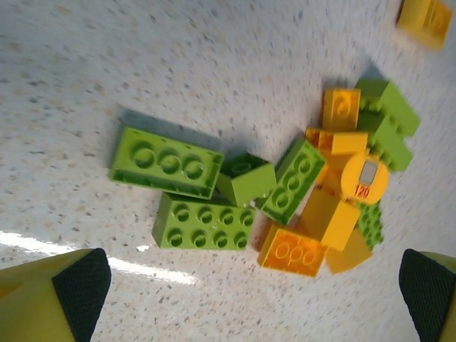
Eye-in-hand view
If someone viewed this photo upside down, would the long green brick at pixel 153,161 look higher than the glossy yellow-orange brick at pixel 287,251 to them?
no

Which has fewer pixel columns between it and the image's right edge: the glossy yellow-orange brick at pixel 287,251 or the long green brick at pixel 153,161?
the glossy yellow-orange brick

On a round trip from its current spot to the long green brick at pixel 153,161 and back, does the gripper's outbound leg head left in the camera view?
yes

